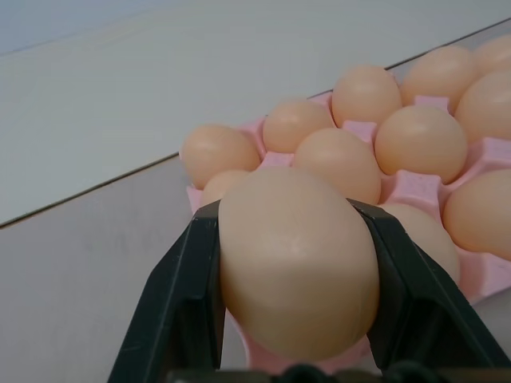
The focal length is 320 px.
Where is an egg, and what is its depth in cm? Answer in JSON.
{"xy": [299, 263], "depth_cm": 6.5}
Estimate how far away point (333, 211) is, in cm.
7.3
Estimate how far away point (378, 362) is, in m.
0.069
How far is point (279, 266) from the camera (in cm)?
6.6
